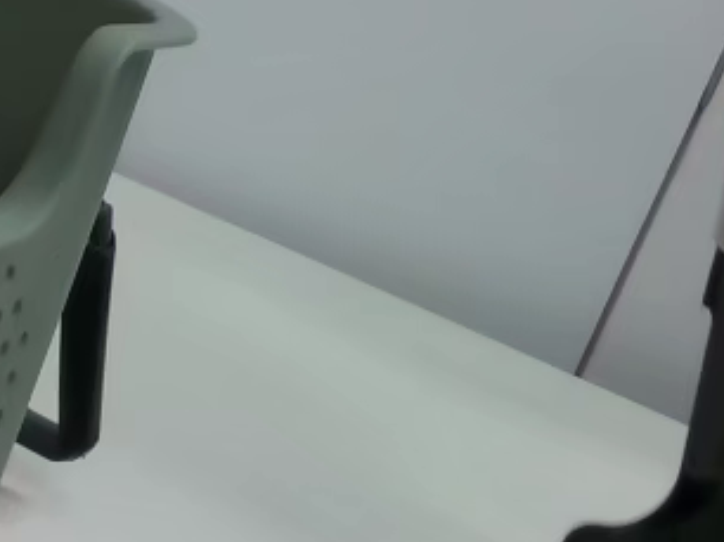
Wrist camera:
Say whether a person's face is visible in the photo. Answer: No, there isn't one.
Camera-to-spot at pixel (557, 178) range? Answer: 36.8 inches.
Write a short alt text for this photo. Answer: A pale perforated container with a dark handle stands on a white surface in front of a pale wall.
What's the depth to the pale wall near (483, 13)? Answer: 36.2 inches.
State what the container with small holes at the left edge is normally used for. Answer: Holding or storing things.
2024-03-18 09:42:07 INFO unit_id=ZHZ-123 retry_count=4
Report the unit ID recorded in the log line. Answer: The unit ID in the log line is ZHZ-123.
